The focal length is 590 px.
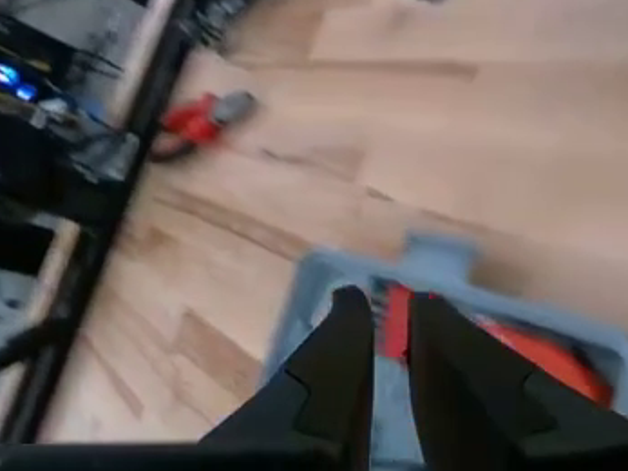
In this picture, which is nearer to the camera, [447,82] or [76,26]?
[447,82]

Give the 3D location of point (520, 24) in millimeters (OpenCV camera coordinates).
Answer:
(114, -116, 315)

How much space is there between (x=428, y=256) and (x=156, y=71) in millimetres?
475

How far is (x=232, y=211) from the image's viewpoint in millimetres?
481

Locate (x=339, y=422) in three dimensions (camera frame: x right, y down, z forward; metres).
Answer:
(0.003, 0.020, 0.062)

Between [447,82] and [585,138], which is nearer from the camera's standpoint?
[585,138]

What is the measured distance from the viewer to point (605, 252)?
0.245 meters

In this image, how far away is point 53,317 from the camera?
639 mm

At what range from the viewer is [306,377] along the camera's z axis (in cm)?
7.2

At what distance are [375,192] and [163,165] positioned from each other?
0.316 m

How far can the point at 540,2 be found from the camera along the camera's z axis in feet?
1.014

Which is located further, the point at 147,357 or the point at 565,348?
the point at 147,357

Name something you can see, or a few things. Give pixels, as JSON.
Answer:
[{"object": "case", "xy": [523, 337]}]

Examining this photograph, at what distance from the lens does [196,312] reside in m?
0.477

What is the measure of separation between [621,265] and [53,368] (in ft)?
1.909

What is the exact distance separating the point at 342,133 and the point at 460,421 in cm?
34.2

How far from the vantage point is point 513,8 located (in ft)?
1.056

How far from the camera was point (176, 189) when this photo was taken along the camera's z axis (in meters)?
0.569
